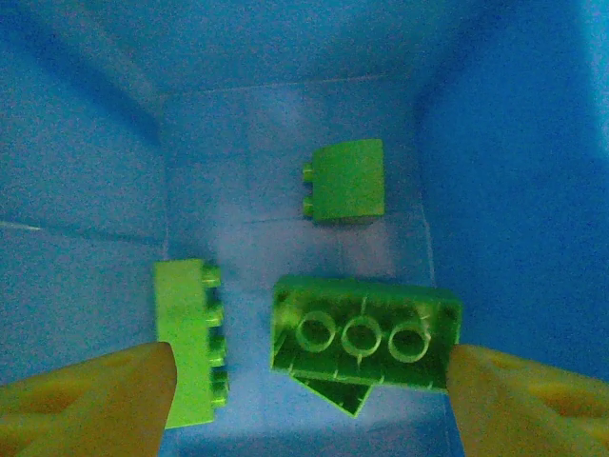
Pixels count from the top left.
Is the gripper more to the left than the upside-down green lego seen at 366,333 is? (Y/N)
Y
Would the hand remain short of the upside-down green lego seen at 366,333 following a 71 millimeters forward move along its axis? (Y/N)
N
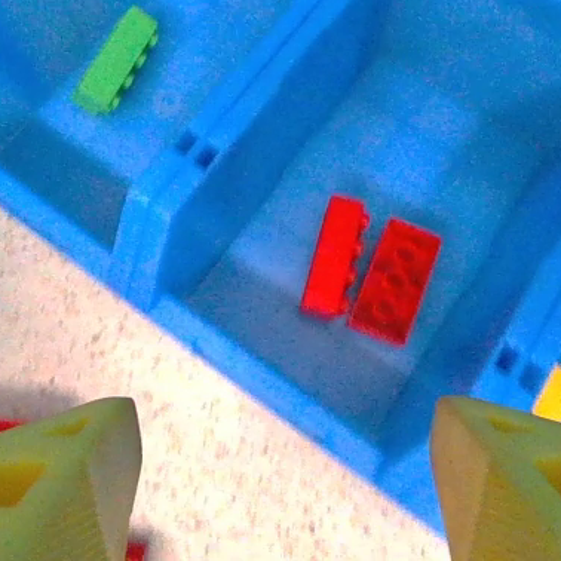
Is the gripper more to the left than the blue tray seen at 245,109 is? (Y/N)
N
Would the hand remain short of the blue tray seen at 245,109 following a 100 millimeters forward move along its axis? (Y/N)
Y
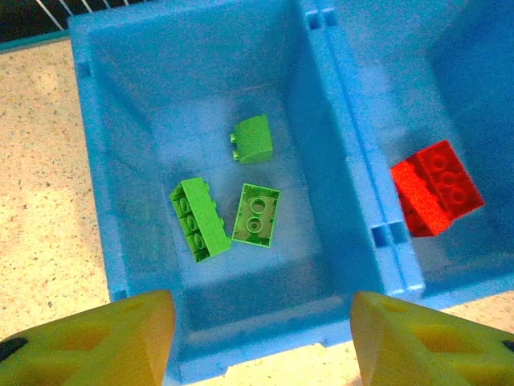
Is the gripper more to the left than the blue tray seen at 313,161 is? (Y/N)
Y
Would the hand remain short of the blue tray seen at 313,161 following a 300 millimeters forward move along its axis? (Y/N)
N
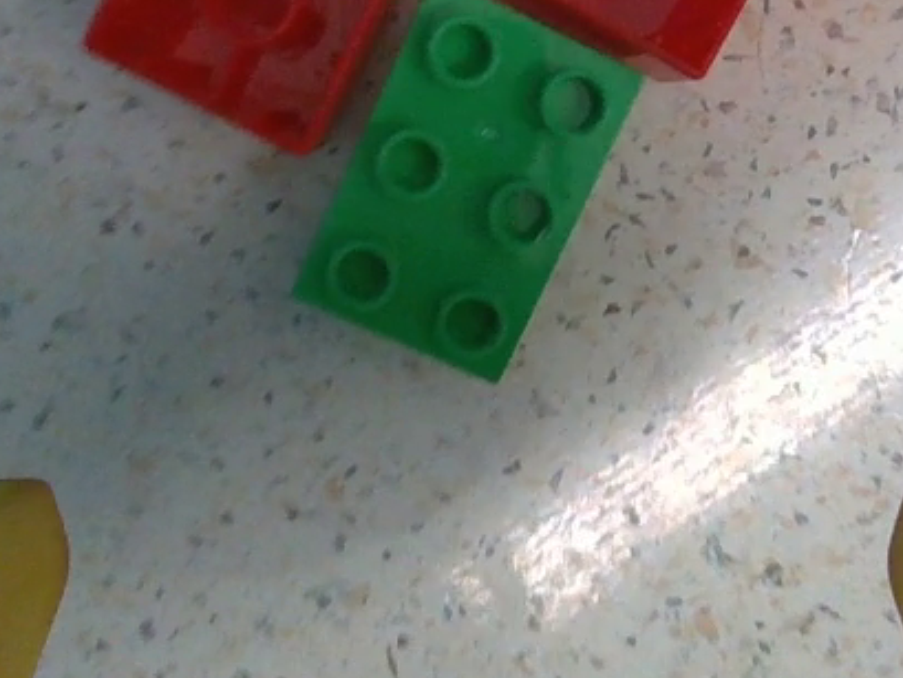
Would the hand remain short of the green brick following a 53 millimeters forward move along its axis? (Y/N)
N
